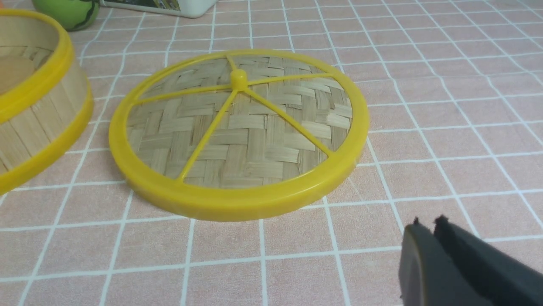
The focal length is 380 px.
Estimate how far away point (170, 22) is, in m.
0.51
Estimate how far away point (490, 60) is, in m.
0.42
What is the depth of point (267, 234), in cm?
26.3
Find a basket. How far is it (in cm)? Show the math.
Position in the image: (238, 130)
Edge pixels: (111, 152), (368, 118)
Size in pixels = √((368 - 111)² + (152 - 118)²) = 259 px
True size ≈ 21.0 cm
Distance from the camera = focal length · true size / size in pixels = 380 · 21.0 / 259 = 30.8 cm
